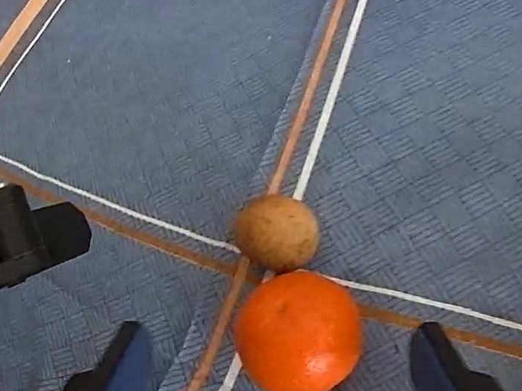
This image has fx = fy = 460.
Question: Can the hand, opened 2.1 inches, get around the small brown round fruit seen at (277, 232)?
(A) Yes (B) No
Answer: (A) Yes

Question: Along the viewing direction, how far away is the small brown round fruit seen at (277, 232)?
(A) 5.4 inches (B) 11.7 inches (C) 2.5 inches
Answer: (A) 5.4 inches

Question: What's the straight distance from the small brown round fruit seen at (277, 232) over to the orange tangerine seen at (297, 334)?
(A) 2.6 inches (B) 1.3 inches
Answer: (B) 1.3 inches

